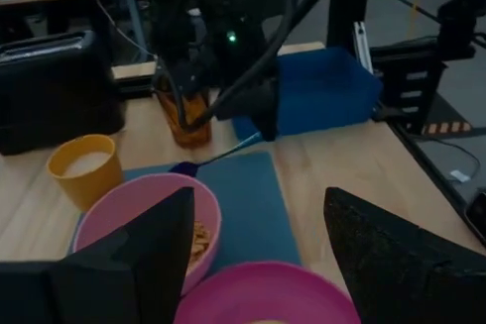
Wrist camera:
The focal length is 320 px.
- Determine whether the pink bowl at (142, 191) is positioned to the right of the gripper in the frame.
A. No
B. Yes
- A
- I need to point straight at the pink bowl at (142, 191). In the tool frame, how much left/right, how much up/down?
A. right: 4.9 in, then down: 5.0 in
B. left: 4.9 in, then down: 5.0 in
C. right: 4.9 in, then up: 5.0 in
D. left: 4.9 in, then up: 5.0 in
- B
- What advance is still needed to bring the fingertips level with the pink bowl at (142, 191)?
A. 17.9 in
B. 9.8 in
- B
